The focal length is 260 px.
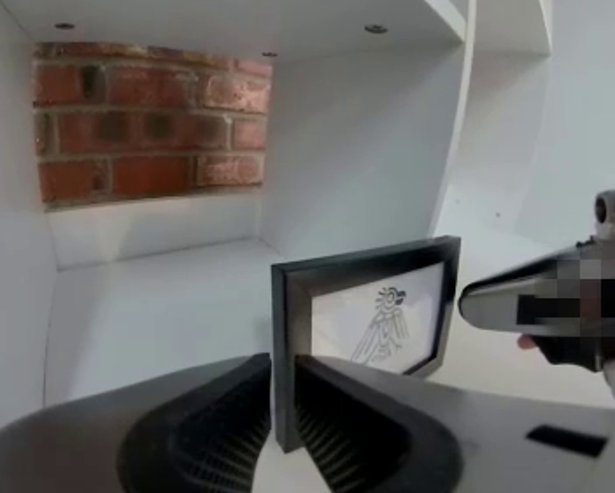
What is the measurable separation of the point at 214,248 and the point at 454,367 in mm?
293

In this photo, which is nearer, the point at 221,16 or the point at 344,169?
the point at 221,16

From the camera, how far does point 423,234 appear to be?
18.7 cm

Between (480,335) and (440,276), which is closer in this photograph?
(440,276)

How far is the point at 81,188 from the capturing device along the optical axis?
265 mm

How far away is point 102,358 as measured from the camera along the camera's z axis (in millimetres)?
149

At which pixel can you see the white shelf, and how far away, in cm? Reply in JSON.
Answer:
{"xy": [142, 313], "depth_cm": 20.0}

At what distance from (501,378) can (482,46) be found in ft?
2.833

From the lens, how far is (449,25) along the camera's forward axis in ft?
0.372

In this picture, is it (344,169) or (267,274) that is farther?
(267,274)

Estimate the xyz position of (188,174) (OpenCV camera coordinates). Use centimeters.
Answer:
(-17.5, -10.5, 35.5)

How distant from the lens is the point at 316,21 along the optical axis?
0.140m

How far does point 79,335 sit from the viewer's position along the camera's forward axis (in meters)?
0.158

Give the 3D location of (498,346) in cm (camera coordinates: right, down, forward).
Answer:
(20.4, 10.8, 24.7)

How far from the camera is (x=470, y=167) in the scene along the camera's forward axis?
74.3 centimetres

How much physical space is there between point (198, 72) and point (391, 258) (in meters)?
0.351

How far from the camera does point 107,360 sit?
0.150 m

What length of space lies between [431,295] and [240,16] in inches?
8.96
